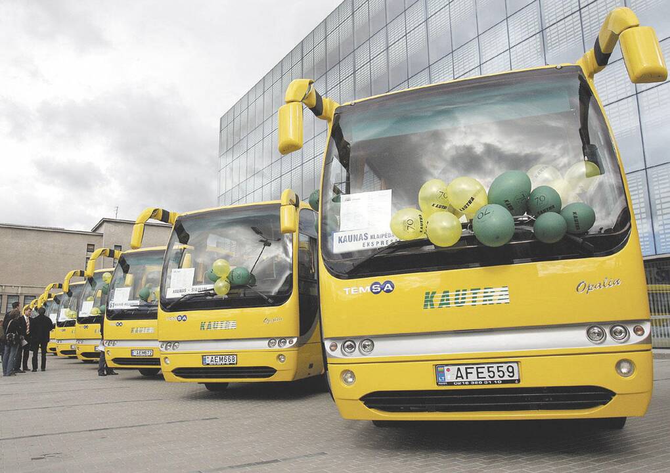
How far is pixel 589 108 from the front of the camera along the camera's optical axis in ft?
13.9

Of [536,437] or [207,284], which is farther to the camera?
[207,284]

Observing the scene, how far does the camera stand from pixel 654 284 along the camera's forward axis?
640 inches

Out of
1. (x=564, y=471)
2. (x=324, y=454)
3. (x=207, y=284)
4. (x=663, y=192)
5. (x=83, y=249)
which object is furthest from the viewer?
(x=83, y=249)

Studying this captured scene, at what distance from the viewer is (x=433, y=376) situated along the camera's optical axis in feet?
13.0

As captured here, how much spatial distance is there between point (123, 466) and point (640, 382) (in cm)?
373

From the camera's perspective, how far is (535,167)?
4.04 metres

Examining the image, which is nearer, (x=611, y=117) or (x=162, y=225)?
(x=611, y=117)

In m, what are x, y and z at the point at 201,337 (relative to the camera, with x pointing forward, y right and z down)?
(7.46, -1.79, 1.36)

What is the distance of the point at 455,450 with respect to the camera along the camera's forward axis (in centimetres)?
434

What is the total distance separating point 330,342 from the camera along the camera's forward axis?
4.32 m

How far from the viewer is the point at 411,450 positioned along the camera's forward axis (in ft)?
14.4

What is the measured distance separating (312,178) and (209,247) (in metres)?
22.4

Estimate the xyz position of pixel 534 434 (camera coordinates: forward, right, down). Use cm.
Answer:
(481, 172, 171)

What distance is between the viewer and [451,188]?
4.06 m

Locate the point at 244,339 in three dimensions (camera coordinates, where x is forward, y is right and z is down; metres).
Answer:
(7.30, -1.18, 1.35)

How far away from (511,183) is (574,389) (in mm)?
1442

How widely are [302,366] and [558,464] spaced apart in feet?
13.6

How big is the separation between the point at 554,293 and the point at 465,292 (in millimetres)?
580

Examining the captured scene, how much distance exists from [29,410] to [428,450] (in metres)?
5.86

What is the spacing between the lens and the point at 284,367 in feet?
23.7

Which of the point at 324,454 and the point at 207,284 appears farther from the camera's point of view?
the point at 207,284

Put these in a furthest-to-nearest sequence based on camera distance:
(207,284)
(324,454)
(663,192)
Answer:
(663,192)
(207,284)
(324,454)
